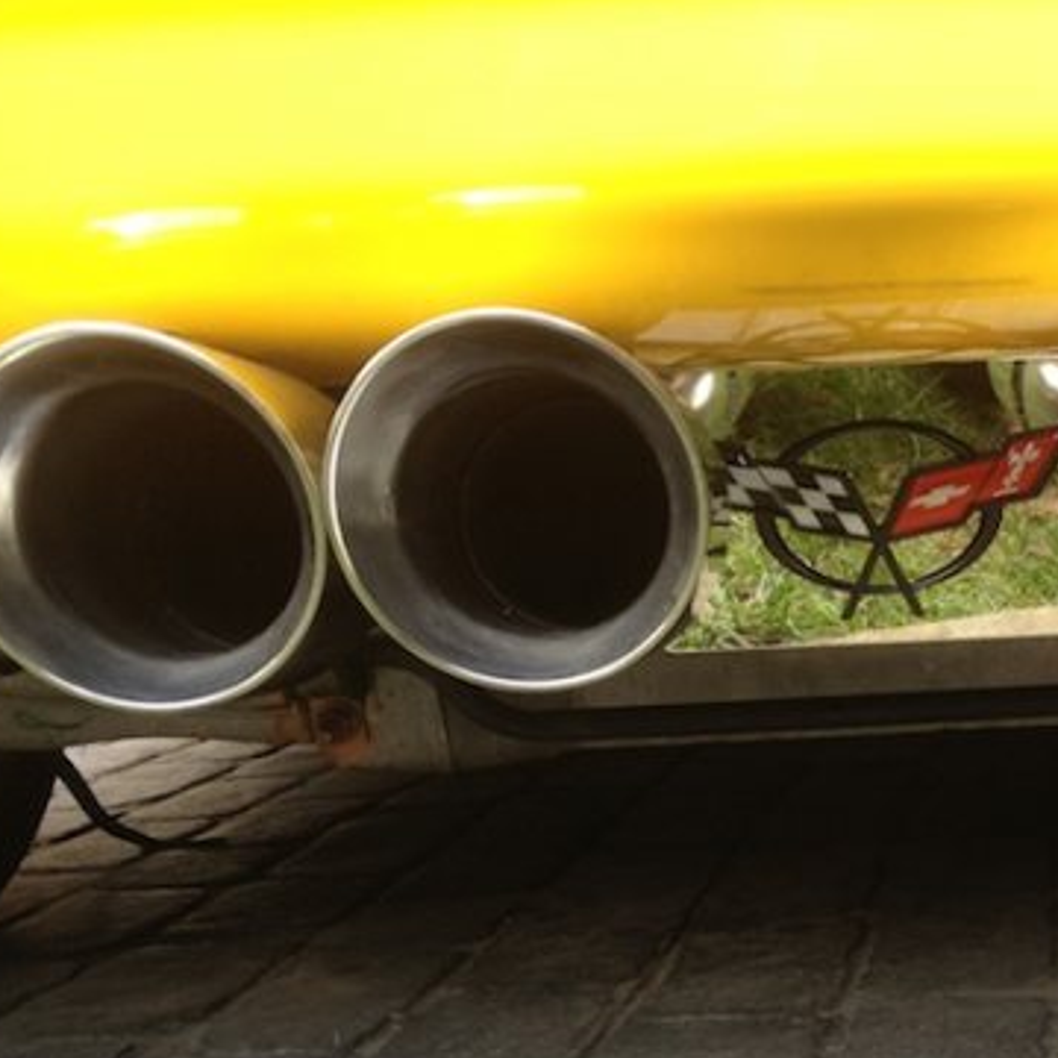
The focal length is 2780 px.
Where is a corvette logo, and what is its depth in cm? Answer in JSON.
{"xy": [897, 521], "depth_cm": 81.1}
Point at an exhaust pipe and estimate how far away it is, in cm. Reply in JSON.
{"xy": [136, 515], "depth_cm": 77.0}
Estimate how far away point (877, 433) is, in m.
0.807
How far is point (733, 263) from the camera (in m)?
0.725
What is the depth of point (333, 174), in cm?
71.0
